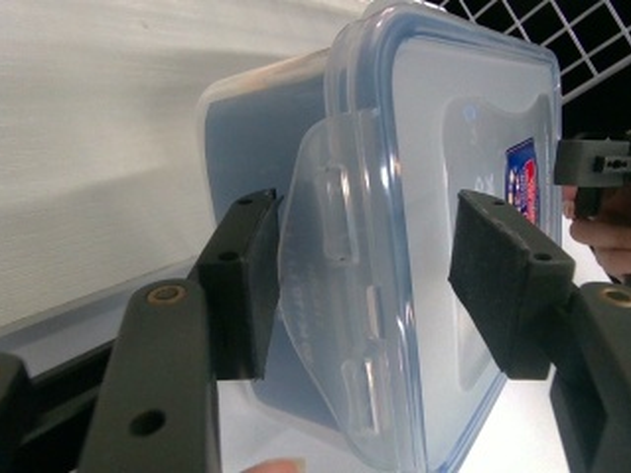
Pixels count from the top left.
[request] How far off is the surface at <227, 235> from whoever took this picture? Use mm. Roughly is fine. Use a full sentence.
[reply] The distance from the camera to the surface at <227, 235> is 88 millimeters.
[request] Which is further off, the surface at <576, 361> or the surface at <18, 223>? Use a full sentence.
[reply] Comparing how far the surface at <576, 361> and the surface at <18, 223> are from the camera, the farther is the surface at <18, 223>.
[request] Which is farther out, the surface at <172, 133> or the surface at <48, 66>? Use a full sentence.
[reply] Of the surface at <172, 133> and the surface at <48, 66>, the more distant from the viewpoint is the surface at <172, 133>.
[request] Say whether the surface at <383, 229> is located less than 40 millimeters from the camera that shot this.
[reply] No
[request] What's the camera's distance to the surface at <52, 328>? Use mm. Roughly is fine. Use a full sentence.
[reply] From the lens, the surface at <52, 328> is about 119 millimeters away.
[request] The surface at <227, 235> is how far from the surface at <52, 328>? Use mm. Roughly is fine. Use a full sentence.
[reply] The surface at <52, 328> and the surface at <227, 235> are 67 millimeters apart.
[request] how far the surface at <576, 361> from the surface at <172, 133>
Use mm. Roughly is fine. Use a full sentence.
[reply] The distance from the surface at <576, 361> to the surface at <172, 133> is 154 millimeters.
